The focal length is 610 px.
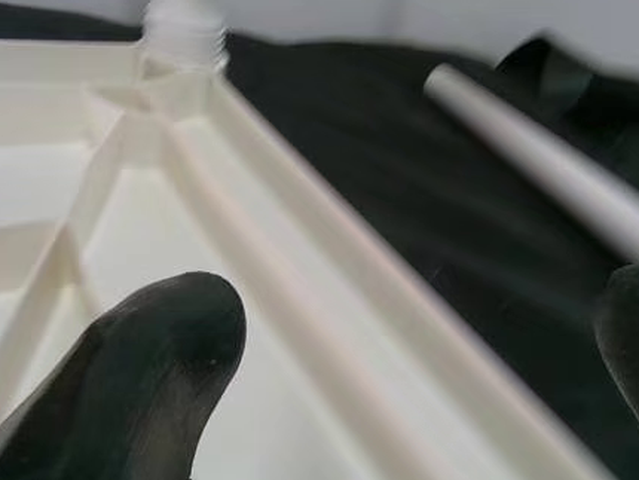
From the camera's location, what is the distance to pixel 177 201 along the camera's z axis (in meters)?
0.285

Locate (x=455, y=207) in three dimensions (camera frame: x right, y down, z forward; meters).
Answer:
(0.081, -0.020, 0.354)

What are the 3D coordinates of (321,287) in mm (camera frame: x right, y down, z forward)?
(1, 19, 242)

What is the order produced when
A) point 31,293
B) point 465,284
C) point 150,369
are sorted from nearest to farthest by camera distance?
point 150,369 → point 31,293 → point 465,284

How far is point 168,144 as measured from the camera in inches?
12.14

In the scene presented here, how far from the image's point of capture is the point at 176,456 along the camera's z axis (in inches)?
3.15

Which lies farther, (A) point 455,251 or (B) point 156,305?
(A) point 455,251

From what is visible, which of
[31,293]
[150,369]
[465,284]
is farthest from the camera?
[465,284]

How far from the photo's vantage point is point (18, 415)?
0.064 meters

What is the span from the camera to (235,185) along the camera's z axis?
0.291 meters

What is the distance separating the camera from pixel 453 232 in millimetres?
326

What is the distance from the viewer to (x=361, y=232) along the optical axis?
0.256 meters

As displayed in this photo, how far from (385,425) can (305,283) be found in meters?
0.070

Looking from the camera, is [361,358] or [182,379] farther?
[361,358]

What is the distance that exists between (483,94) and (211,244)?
30.7 centimetres

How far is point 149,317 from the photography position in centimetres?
7.8

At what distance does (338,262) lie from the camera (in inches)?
10.18

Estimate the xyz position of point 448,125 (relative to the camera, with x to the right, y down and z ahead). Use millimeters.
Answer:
(99, -88, 461)

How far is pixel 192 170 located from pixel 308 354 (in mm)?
121

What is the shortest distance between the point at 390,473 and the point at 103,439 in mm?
134

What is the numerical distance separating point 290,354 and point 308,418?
0.090 ft

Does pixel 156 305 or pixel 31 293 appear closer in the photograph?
pixel 156 305
